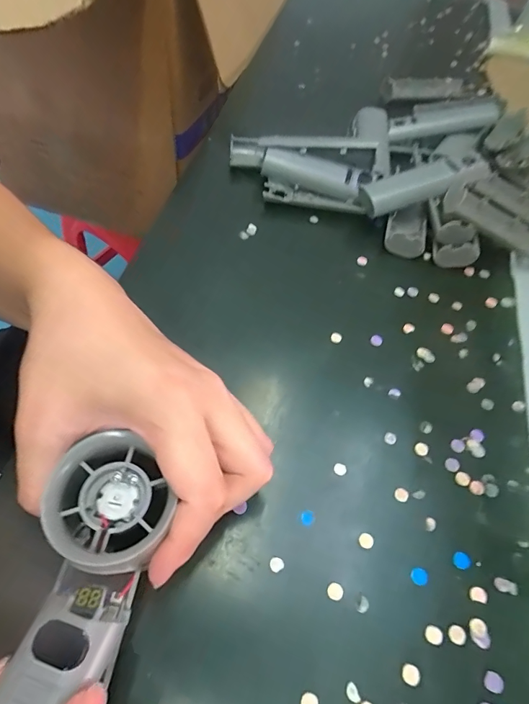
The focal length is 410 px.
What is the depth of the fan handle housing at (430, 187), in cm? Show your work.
Opposite edges: (362, 205), (487, 163)
Physical size ≈ 11.0 cm
Size in the image = √((487 - 362)² + (205 - 163)²) = 132 px
Depth = focal length × physical size / size in the image = 410 × 11.0 / 132 = 34.2 cm
